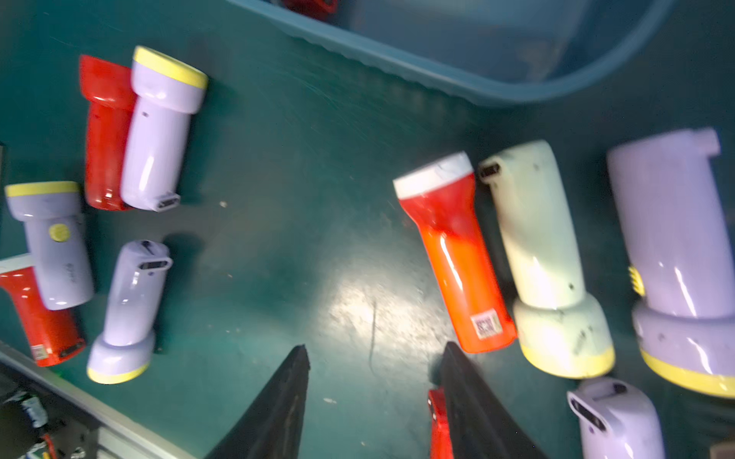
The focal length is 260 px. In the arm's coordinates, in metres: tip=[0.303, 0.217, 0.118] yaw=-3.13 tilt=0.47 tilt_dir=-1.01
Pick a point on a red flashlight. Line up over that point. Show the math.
Red flashlight: pixel (103, 77)
Going straight down, the gripper lands at: (408, 282)
Offset right in the picture ≈ -0.235 m
Offset up in the picture ≈ 0.148 m
Picture right, in the arm's axes = (cos(yaw), sin(yaw)) = (cos(-3.13), sin(-3.13)) = (-1.000, -0.012)
Picture up, in the arm's axes = (-sin(yaw), cos(yaw)) = (0.012, -1.000)
Move = offset right × picture right + offset up × picture up = -0.235 × (-1.000, -0.012) + 0.148 × (0.012, -1.000) = (0.237, -0.145) m
Target = tip + move = (0.303, 0.217) + (0.237, -0.145) = (0.540, 0.072) m
Length of the move = √(0.237² + (-0.145)²) = 0.278 m
Lined up already (within 0.02 m)? 0.278 ≥ 0.02, so no
